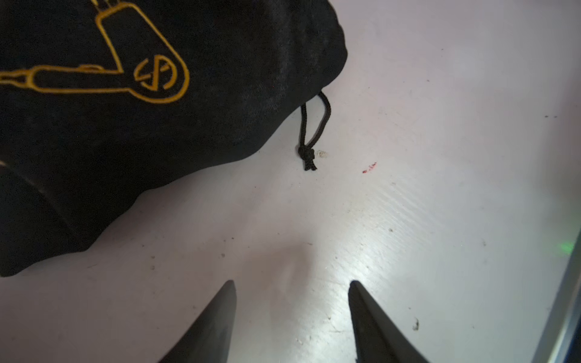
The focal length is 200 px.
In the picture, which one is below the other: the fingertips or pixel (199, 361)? Pixel (199, 361)
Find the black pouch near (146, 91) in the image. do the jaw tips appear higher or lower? Lower
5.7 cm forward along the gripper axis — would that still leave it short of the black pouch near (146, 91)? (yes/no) No
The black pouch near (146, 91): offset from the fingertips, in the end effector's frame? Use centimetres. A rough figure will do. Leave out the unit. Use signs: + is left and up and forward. 7, 8, 4
